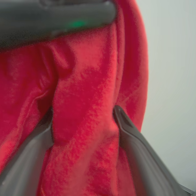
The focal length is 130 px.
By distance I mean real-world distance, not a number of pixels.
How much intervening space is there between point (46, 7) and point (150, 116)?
59.1 cm

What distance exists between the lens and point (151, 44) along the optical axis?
0.523m

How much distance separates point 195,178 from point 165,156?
130mm

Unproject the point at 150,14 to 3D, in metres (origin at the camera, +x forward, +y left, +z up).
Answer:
(0.497, -0.188, 0.301)

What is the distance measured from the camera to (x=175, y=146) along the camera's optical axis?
571mm

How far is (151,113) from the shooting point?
0.586 meters

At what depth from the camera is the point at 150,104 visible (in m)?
0.575

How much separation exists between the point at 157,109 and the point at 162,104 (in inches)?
1.16

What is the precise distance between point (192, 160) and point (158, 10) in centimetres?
57.4

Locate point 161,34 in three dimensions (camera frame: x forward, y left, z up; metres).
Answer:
(0.502, -0.225, 0.227)

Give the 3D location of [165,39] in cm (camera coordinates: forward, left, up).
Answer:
(50.0, -23.9, 21.0)

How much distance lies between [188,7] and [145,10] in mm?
131

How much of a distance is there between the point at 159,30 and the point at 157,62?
0.366ft

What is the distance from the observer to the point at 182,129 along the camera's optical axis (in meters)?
0.546

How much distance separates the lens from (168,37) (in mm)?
494

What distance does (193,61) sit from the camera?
481mm

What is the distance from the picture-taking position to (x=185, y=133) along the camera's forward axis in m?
0.544

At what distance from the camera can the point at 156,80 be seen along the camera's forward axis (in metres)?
0.548
